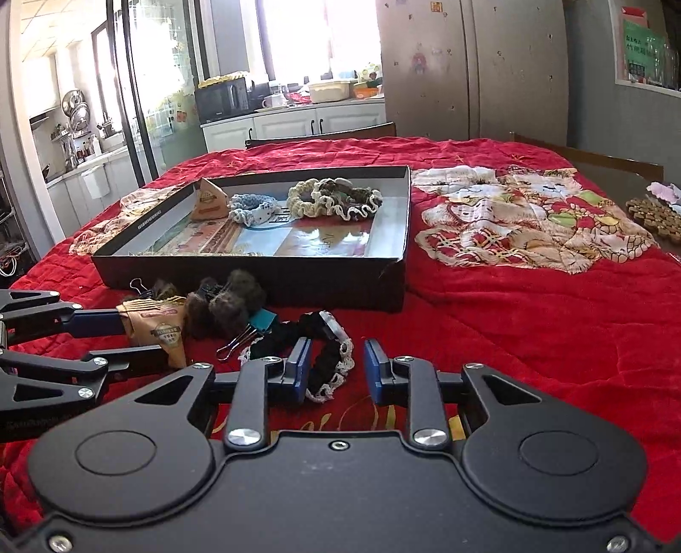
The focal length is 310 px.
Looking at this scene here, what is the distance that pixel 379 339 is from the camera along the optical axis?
0.194 meters

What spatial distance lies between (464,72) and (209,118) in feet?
5.797

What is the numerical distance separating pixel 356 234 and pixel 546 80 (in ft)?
4.793

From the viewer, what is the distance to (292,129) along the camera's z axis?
189.2 centimetres

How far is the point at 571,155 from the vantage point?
2.069 ft

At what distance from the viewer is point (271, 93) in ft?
6.721

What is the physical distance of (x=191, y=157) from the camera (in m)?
2.134

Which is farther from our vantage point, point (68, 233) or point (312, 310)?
point (68, 233)

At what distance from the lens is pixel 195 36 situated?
184.7cm

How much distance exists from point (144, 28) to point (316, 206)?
2.338 m

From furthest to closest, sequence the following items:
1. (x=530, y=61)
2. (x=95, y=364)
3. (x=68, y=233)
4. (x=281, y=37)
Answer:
(x=68, y=233)
(x=281, y=37)
(x=530, y=61)
(x=95, y=364)

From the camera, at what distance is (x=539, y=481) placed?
1.44 inches

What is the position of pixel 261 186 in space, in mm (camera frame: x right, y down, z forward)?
(-106, -111, 420)

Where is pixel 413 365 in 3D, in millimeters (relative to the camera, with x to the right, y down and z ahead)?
(22, 29, 89)

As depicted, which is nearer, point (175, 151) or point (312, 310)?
point (312, 310)

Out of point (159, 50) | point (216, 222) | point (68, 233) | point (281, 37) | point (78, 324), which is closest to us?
point (78, 324)

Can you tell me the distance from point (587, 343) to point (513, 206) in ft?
0.683

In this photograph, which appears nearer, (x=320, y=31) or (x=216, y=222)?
(x=216, y=222)

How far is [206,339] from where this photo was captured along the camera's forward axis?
0.206m

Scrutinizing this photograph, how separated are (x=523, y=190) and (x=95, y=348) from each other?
0.520 m

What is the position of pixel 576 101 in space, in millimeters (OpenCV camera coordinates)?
(1146, -801, 1038)

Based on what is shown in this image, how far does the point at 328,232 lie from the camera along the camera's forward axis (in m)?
0.313

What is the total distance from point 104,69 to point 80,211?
5.608 ft
